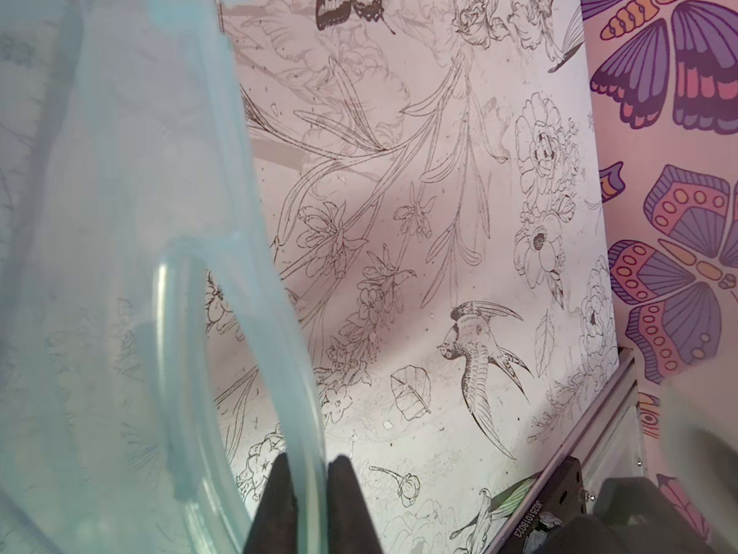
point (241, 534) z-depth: 199 millimeters
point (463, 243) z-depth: 321 millimeters
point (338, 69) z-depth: 226 millimeters
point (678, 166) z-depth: 490 millimeters
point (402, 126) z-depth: 267 millimeters
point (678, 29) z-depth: 449 millimeters
